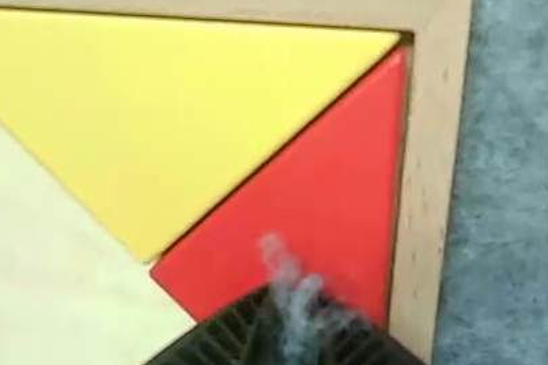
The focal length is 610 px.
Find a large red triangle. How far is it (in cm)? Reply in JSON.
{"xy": [328, 192], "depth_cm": 12.0}
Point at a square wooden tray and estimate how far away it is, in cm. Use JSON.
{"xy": [427, 7], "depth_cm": 10.9}
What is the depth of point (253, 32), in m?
0.112
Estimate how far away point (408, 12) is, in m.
0.109
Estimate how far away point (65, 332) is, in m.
0.142
